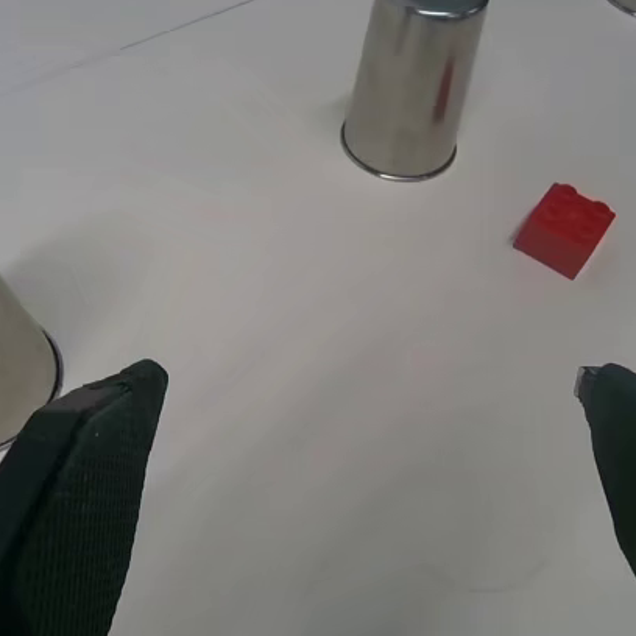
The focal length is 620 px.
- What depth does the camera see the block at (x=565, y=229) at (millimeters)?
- 265 millimeters
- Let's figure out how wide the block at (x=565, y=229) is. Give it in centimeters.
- 3.2 centimeters
